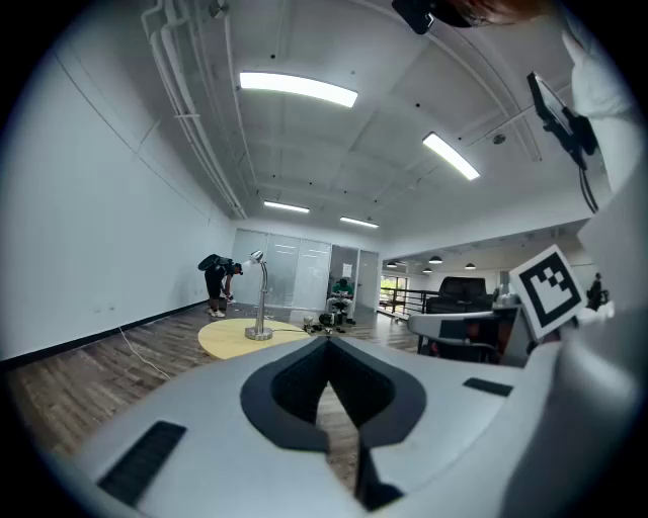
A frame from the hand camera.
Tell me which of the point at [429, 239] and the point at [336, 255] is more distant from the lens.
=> The point at [336, 255]
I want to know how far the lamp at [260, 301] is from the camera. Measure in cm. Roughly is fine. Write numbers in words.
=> Seventy-nine centimetres
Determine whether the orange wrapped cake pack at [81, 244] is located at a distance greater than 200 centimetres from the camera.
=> Orange wrapped cake pack not visible
